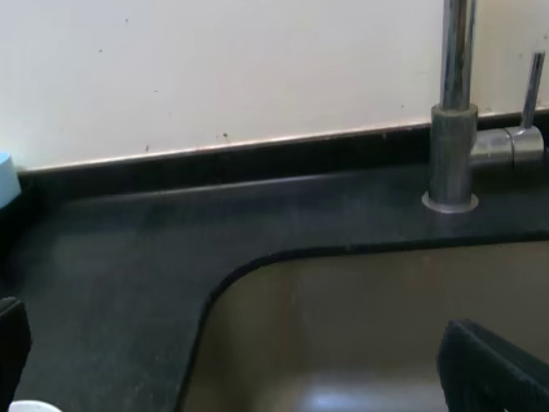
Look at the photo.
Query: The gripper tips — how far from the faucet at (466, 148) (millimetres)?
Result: The fingertips are 342 mm from the faucet at (466, 148).
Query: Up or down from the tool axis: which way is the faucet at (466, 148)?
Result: To aim directly at the faucet at (466, 148), the end effector must shift, in its own frame, down.
